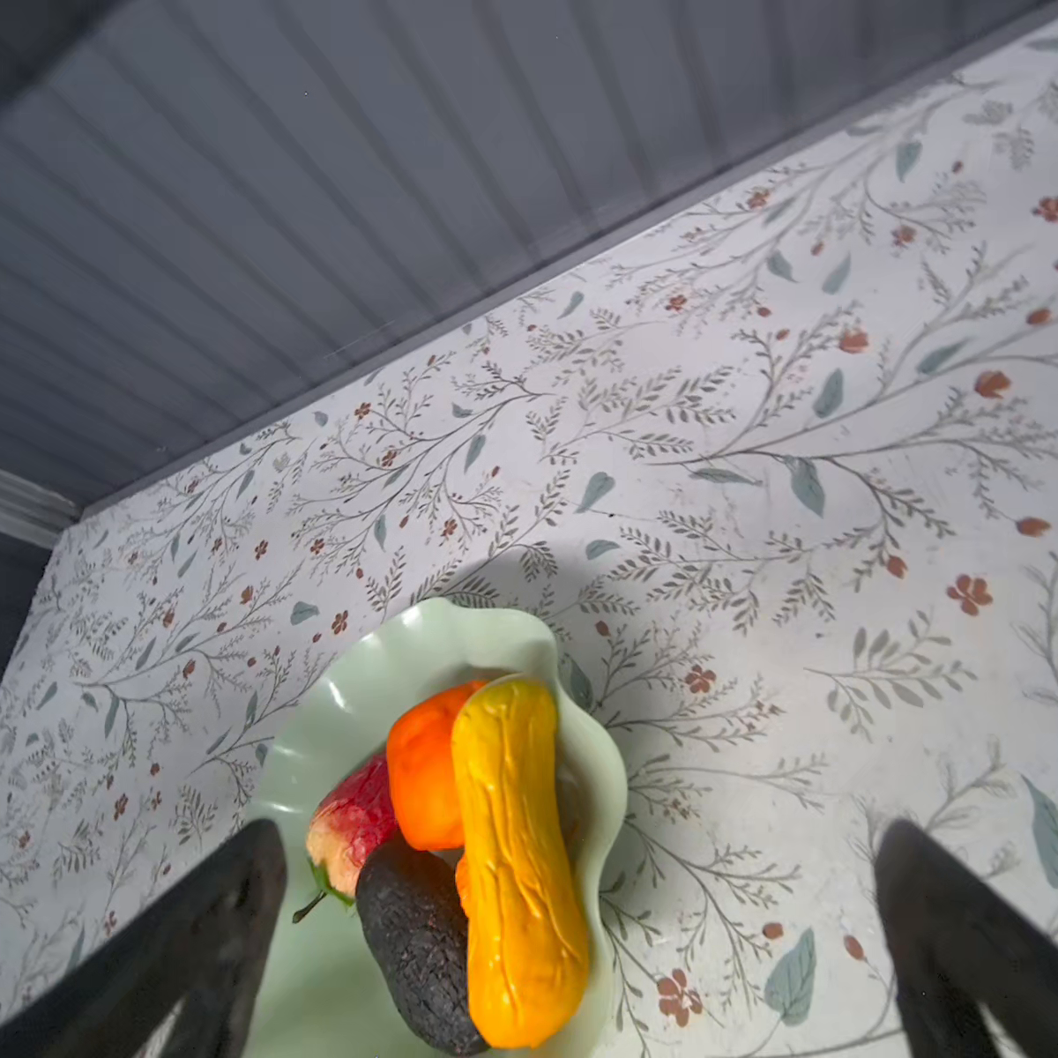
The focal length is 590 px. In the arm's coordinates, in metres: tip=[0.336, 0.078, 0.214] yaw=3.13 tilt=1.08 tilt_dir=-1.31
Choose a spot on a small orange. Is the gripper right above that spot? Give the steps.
Small orange: pixel (421, 762)
Going straight down, the gripper lands at: (794, 882)
Offset right in the picture ≈ -0.148 m
Offset up in the picture ≈ 0.047 m
Picture right, in the arm's axes = (cos(yaw), sin(yaw)) = (cos(3.13), sin(3.13)) = (-1.000, 0.012)
Picture up, in the arm's axes = (-sin(yaw), cos(yaw)) = (-0.012, -1.000)
Move = offset right × picture right + offset up × picture up = -0.148 × (-1.000, 0.012) + 0.047 × (-0.012, -1.000) = (0.147, -0.049) m
New position = tip + move = (0.336, 0.078) + (0.147, -0.049) = (0.483, 0.029) m
Length of the move = √(0.147² + (-0.049)²) = 0.155 m
Lined up (within 0.02 m)? 0.155 ≥ 0.02, so no
